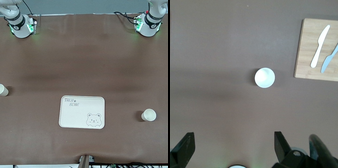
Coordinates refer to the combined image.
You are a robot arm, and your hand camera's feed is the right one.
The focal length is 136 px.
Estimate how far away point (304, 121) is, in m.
0.64
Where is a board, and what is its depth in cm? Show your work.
Pixel: (307, 42)
Opposite edges: (324, 79), (329, 20)
Apparent size = sqrt((329 - 324)**2 + (79 - 20)**2) = 59 px
Real size ~ 24.0 cm
Depth = focal length * real size / apparent size = 136 * 24.0 / 59 = 55.3 cm
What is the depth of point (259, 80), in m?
0.57
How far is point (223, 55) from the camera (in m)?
0.58
